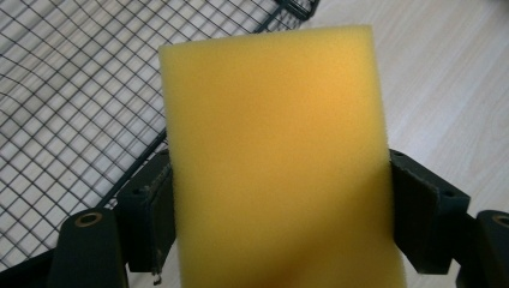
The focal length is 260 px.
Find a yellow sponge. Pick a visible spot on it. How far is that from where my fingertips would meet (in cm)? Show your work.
Where the fingertips would meet: pixel (276, 161), depth ≈ 11.4 cm
Yellow sponge: pixel (280, 154), depth ≈ 7.7 cm
Forward = object depth - fingertip depth = 7.7 - 11.4 = -3.7 cm
Right of the fingertips ≈ -0.2 cm
Down from the fingertips ≈ -0.5 cm
Straight-line distance = √(forward² + right² + down²) = √((-3.7)² + (-0.2)² + (-0.5)²) = 3.7 cm
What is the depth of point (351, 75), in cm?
7.8
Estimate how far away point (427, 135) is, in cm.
22.1
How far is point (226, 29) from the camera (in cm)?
22.8
